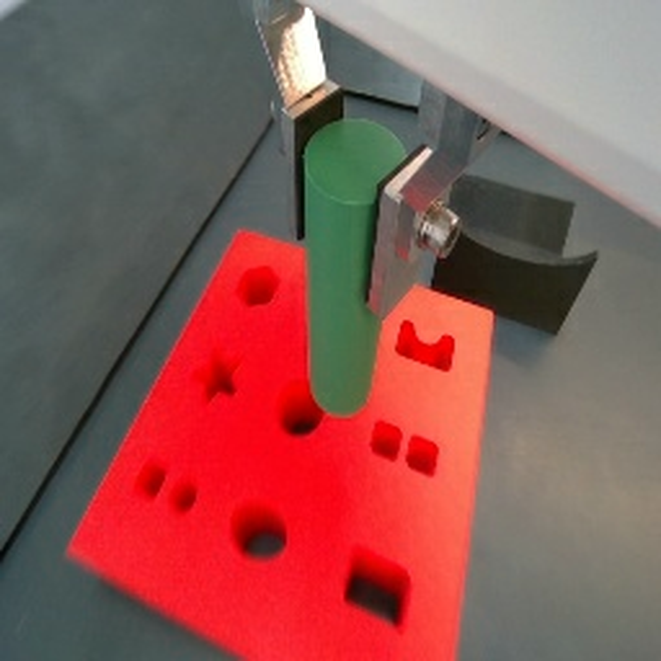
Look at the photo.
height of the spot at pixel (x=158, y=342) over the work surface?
Its height is 0.0 centimetres.
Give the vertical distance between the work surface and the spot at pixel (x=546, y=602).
It's 0.0 centimetres up.
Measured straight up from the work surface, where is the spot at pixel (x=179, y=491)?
Its height is 4.3 centimetres.
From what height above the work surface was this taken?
It's 29.8 centimetres up.
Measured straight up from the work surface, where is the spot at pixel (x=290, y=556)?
Its height is 5.0 centimetres.
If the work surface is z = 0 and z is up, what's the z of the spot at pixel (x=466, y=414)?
Its height is 5.0 centimetres.
